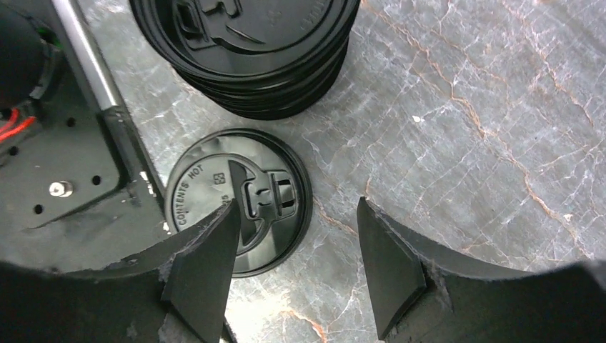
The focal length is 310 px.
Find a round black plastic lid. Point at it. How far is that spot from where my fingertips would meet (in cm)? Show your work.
Where the fingertips would meet: pixel (298, 207), depth: about 15.0 cm
Round black plastic lid: pixel (241, 166), depth: about 17.9 cm
Forward = object depth - fingertip depth = 17.9 - 15.0 = 2.9 cm
Right of the fingertips: about -3.3 cm
Down from the fingertips: about -2.0 cm
Distance = sqrt(forward^2 + right^2 + down^2) = sqrt(2.9^2 + (-3.3)^2 + (-2.0)^2) = 4.8 cm
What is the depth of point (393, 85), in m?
0.191
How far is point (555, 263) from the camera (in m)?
0.181
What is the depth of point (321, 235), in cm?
18.9
